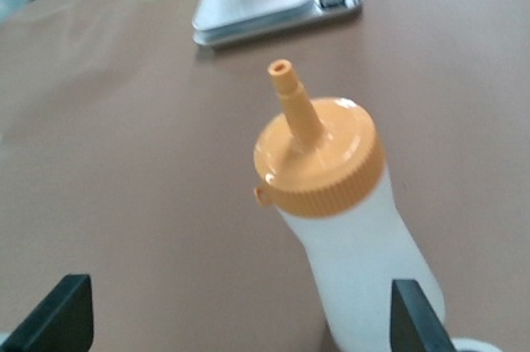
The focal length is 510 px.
How much left-right adjustment before the fingers are lined up with the bottle located at 345,238?

Right 1.5 in.

After a 2.6 in push forward along its pointing axis, is the end effector still shy of the bottle located at 345,238? Return a boolean.

False

